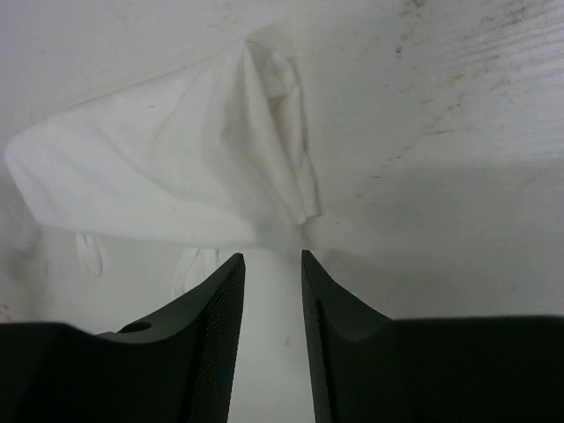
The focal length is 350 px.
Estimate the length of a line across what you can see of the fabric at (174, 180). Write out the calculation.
Actual size ≈ 12.9 cm
Endpoints: (137, 85), (208, 266)
Size in the image = √((208 - 137)² + (266 - 85)²) = 194 px
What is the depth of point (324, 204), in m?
0.16
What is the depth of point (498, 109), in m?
0.12
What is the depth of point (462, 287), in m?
0.13
